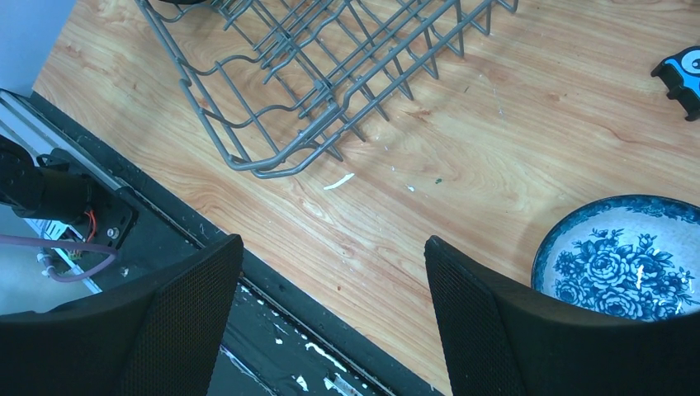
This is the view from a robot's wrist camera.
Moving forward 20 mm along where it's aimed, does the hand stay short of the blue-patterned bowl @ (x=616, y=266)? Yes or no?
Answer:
Yes
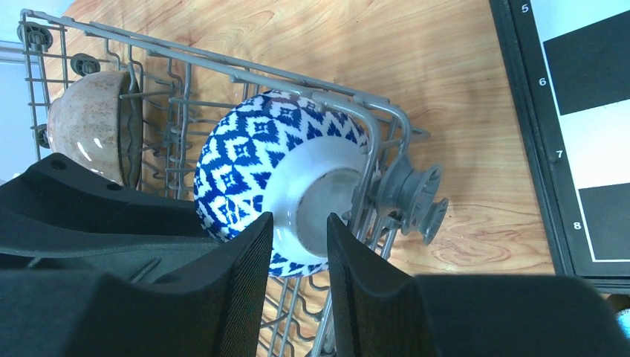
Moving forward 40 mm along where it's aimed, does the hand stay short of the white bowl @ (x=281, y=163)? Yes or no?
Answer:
No
